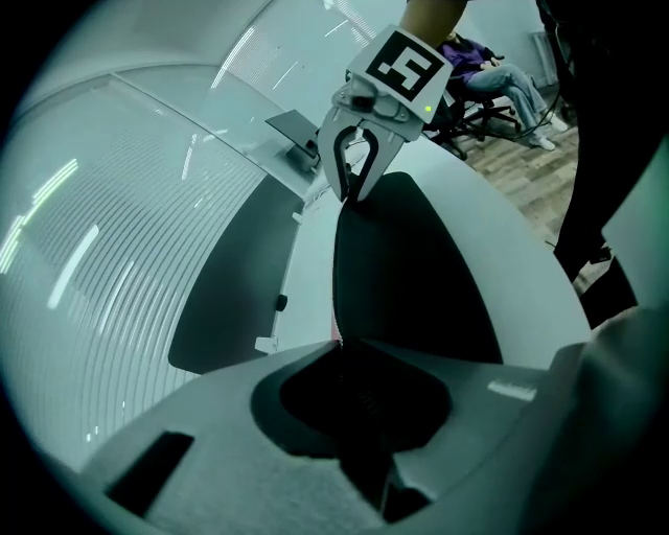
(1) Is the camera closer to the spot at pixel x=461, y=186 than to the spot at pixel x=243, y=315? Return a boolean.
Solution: True
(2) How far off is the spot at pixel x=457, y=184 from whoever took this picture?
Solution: 21.7 centimetres.
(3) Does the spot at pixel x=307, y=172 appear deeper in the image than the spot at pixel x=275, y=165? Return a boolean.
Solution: True
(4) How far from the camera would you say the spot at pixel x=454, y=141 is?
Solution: Depth: 114.5 centimetres.
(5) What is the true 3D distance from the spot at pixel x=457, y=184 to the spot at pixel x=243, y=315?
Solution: roughly 54.5 centimetres
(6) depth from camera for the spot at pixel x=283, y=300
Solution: It's about 45.4 centimetres away.
